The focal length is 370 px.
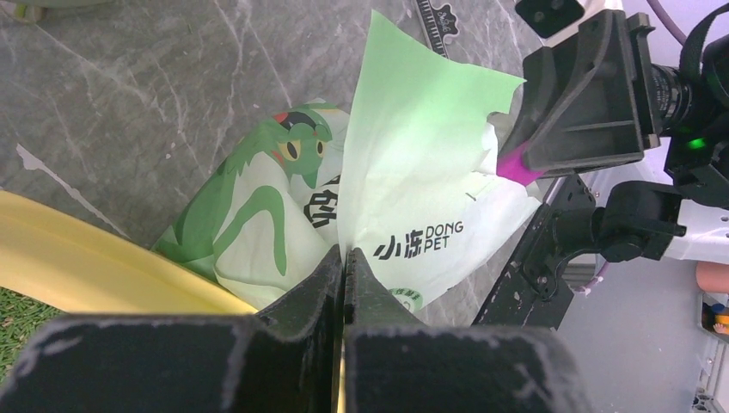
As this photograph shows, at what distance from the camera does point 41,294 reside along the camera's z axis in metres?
0.158

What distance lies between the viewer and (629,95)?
9.23 inches

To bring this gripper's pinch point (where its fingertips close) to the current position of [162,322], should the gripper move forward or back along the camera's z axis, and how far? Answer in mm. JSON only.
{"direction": "back", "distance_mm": 114}

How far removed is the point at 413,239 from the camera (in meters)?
0.175

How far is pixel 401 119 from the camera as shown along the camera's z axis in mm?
146

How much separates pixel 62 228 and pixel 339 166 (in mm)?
171

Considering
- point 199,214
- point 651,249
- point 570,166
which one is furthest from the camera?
point 651,249

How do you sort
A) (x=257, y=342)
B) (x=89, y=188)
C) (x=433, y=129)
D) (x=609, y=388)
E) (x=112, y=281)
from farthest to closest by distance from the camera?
(x=609, y=388) > (x=89, y=188) > (x=112, y=281) > (x=433, y=129) > (x=257, y=342)

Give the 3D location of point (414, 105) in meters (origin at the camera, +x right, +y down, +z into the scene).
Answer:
(0.020, -0.041, 0.148)

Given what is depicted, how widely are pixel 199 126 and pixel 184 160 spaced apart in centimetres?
3.5

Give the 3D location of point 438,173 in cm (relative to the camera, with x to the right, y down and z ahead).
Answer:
(3.5, -1.6, 17.2)

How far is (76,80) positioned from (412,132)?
295 mm

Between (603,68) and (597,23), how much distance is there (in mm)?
30

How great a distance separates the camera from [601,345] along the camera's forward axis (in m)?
0.559

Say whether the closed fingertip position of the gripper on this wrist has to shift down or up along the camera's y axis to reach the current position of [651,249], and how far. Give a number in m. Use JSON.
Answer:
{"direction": "down", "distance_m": 0.028}

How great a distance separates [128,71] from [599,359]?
696mm

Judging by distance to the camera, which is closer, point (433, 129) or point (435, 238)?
point (433, 129)

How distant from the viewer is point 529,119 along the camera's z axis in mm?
262

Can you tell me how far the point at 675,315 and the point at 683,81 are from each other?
603 mm

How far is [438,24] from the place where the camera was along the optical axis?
472mm

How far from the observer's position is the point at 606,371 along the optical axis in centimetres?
55.7

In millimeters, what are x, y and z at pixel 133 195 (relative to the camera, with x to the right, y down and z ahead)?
(-189, -11, 303)

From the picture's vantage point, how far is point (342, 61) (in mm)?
411

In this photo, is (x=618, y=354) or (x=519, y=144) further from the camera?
(x=618, y=354)

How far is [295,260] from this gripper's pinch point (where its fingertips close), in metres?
0.055

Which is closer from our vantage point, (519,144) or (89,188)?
(519,144)

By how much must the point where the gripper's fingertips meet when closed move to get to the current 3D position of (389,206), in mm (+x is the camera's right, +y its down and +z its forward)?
(17, -19, 8)
